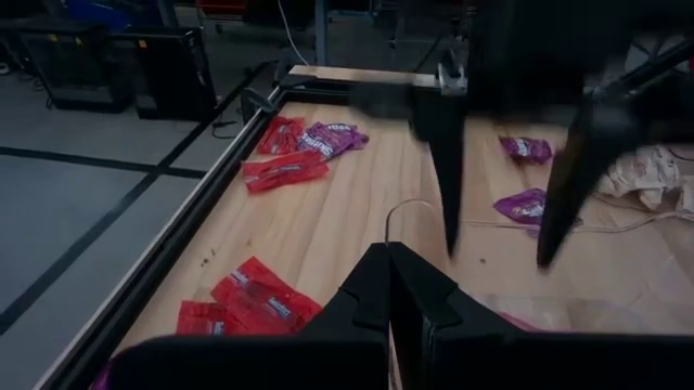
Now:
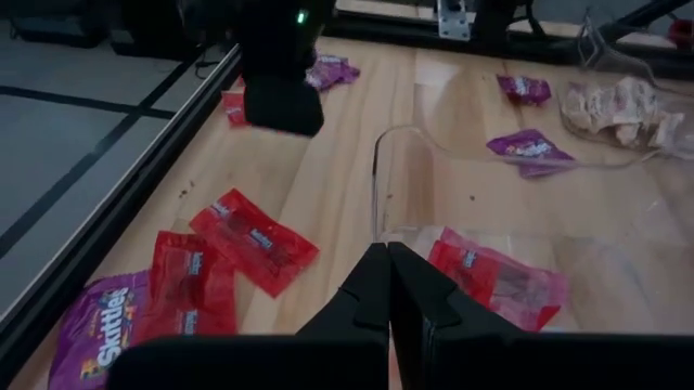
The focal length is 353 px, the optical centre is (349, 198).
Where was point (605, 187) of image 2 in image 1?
[614, 246]
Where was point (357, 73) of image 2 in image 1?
[366, 139]
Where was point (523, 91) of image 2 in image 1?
[525, 151]
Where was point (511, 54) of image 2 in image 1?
[511, 117]
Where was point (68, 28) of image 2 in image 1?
[99, 97]
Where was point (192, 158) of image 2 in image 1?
[213, 227]
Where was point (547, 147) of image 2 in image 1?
hidden
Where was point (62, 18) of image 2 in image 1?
[94, 88]
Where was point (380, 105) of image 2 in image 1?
[389, 170]
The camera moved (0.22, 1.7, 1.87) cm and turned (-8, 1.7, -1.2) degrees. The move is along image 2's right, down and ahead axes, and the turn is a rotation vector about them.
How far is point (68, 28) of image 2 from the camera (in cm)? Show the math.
In image 1: (99, 97)
Lens distortion: small
Corrected for the turn = (99, 97) rotated by (8, -1.7, 1.2) degrees = (72, 32)
Disparity in x = 72 - 68 = 4 px, too small to triangulate
Estimated depth ≈ 214.9 cm
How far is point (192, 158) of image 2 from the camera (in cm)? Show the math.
In image 1: (213, 227)
Lens distortion: small
Corrected for the turn = (213, 227) rotated by (8, -1.7, 1.2) degrees = (201, 175)
Disparity in y = 175 - 158 = 17 px
Pixels from centre = 175 - 198 = -23 px
Depth = (focal length · move down - pixels from centre · move ahead) / disparity = (353 · 1.7 - (-23) · 1.87) / 17 = (600.1 - (-43.01)) / 17 = 643.11 / 17 = 37.8 cm
